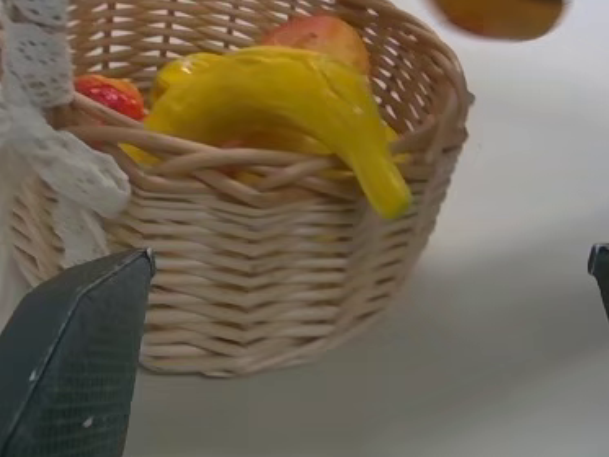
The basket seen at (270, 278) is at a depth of 20.9 cm.
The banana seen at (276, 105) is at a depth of 19.9 cm.
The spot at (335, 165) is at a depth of 19.6 cm.
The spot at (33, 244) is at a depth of 21.4 cm.
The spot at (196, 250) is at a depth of 19.6 cm.
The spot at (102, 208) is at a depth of 17.8 cm.
